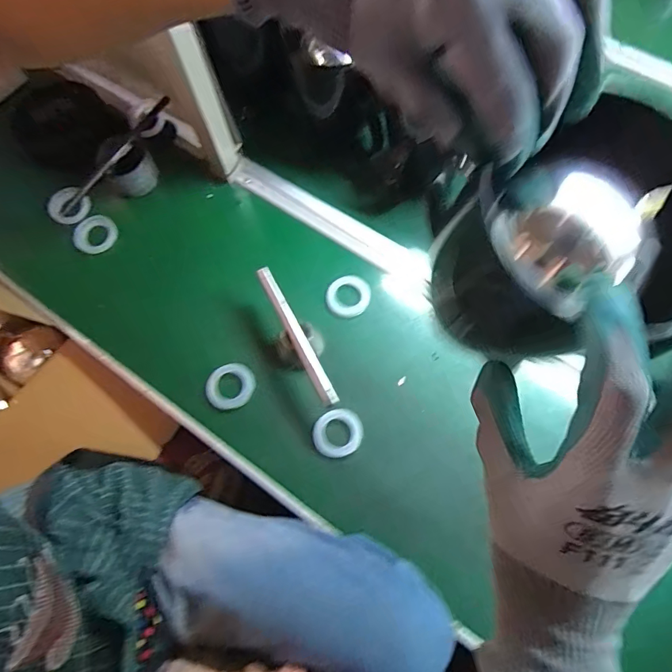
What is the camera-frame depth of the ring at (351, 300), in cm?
62.7
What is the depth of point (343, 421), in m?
0.560
